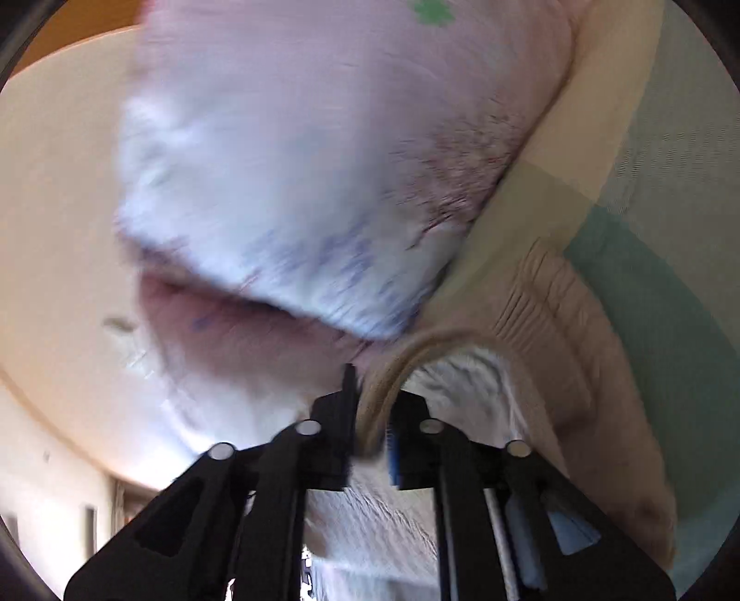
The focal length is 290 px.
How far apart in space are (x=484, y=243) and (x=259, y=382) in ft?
1.01

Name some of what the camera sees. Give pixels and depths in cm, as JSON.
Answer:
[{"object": "knit", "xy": [568, 351], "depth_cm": 11.2}]

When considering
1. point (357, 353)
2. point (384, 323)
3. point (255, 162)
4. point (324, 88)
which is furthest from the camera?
point (357, 353)

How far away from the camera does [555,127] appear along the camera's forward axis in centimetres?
12.6

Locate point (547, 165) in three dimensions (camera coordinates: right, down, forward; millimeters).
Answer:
(111, -86, 136)

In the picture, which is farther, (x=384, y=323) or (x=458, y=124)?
(x=384, y=323)

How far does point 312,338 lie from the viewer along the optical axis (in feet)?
1.20

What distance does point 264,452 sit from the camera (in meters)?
0.07

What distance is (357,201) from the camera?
0.20 m

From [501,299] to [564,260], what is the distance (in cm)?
4.8

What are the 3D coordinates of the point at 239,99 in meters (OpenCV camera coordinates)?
(-0.094, -0.149, 0.151)

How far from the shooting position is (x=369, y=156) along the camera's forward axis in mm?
173

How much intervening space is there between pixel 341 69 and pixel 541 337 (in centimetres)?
19.9

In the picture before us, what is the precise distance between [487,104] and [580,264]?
0.12 meters

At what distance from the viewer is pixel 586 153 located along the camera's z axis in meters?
0.10

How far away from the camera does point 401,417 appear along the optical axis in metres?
0.09

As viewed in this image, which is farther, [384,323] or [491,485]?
[384,323]

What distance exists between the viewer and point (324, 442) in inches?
3.04
